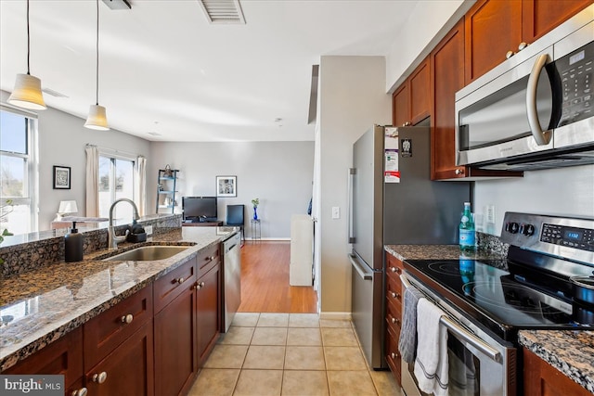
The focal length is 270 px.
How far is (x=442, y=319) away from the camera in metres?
1.02

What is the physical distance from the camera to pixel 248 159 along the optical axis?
7383mm

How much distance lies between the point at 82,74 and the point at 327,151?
123 inches

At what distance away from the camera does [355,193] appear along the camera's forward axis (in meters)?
2.38

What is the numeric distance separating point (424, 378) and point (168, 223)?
2.40m

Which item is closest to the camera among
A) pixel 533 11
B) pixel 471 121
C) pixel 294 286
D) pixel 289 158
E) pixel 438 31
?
pixel 533 11

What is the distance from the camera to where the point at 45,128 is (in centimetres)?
441

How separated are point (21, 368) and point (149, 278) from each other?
0.54m

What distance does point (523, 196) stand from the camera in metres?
1.46

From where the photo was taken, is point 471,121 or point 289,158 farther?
point 289,158

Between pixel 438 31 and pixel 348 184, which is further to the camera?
pixel 348 184

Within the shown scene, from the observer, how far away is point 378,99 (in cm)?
267

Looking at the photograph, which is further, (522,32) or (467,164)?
(467,164)

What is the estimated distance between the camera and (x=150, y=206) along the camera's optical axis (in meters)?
7.55

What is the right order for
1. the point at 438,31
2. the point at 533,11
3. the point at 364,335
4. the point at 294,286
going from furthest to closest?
the point at 294,286
the point at 364,335
the point at 438,31
the point at 533,11

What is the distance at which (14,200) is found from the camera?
3.96 meters

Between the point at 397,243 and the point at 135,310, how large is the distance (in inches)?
62.1

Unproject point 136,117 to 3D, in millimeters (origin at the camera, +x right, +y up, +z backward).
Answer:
(-3057, 1542, -5078)

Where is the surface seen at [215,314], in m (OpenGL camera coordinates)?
(-0.65, -0.94, -2.13)

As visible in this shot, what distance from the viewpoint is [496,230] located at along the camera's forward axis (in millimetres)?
1648

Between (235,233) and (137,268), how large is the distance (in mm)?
1342

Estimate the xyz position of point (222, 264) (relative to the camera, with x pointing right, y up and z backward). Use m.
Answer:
(-0.63, -0.57, -2.25)

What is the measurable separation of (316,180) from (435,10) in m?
1.98
